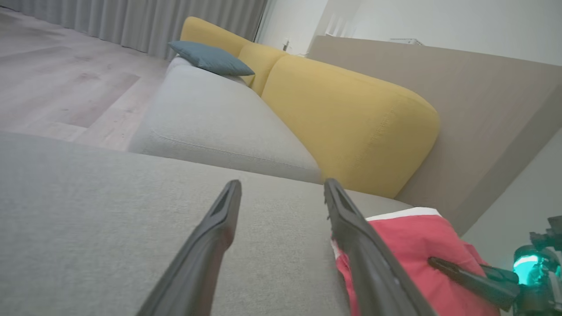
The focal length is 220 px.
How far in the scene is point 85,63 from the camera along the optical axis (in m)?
1.68

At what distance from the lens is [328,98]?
86.2cm

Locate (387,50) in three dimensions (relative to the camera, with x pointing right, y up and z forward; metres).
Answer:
(0.526, 0.580, 1.044)

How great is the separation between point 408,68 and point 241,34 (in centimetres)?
305.9

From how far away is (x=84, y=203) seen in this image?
222mm

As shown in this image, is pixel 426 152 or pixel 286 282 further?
pixel 426 152

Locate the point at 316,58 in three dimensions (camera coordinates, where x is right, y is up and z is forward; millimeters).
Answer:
(270, 840, 1641)

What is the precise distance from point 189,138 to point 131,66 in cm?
223.2

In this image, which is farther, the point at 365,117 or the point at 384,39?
the point at 384,39

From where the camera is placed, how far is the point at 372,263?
0.210ft

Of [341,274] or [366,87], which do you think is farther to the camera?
[366,87]

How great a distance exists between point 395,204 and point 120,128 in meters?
1.27

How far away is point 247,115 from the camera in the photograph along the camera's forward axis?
802 mm

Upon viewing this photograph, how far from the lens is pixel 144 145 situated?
50.1 cm

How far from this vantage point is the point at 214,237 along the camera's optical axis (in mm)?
72

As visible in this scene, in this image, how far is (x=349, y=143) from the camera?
712 mm

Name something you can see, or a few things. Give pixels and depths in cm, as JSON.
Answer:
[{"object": "garment", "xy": [408, 245], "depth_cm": 26.0}, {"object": "yellow backrest", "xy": [351, 109], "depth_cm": 73.7}, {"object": "blue pillow", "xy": [210, 56], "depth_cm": 146.6}]

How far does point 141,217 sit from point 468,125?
3.009ft
